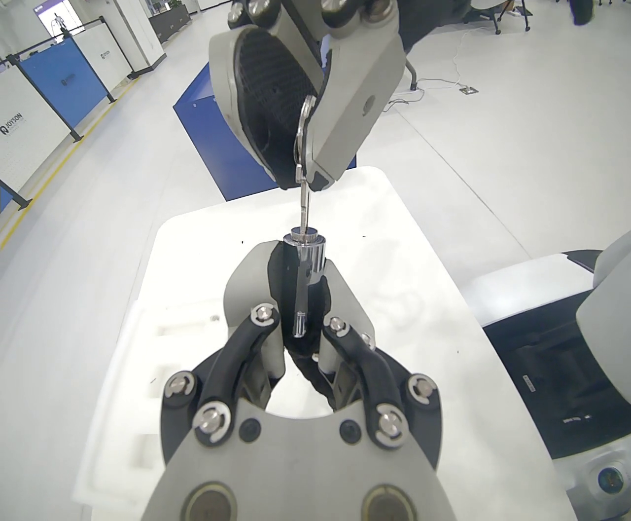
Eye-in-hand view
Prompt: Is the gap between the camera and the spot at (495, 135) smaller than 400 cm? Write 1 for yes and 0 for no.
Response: 1

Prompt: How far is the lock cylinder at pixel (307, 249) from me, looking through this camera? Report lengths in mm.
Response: 105 mm.

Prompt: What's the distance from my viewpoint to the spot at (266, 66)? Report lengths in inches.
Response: 3.2 in.

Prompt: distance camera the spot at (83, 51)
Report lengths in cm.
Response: 329.0 cm.

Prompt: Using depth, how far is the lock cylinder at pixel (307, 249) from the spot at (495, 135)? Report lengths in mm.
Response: 2143 mm.

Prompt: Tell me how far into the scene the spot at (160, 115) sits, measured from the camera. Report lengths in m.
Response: 2.860 m.

